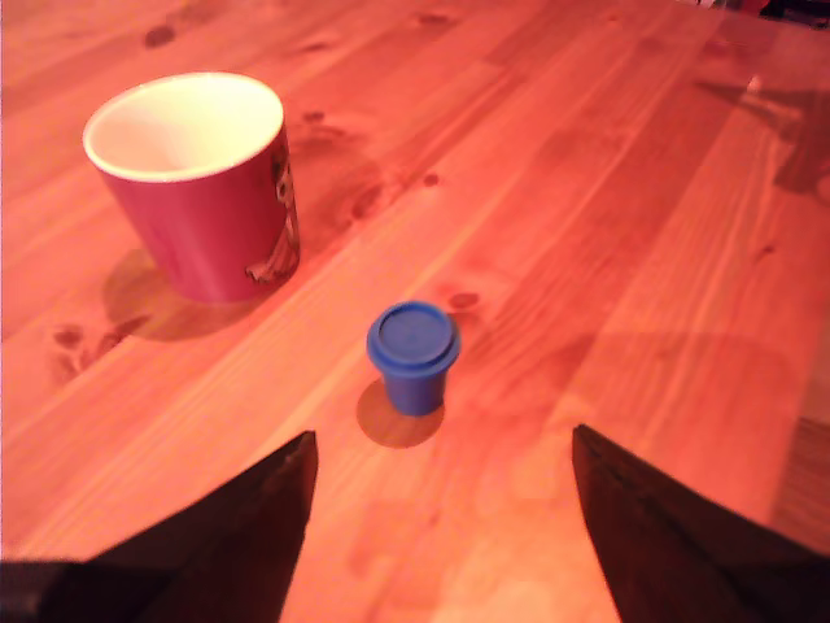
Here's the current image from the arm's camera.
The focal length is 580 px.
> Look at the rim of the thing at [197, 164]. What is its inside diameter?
Approx. 7.5 centimeters
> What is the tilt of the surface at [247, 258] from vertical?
Approx. 6 deg
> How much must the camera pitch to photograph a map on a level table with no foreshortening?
Approx. 42 deg
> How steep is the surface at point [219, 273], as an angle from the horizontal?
Approx. 83 deg
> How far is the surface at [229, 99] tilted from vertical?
Approx. 19 deg
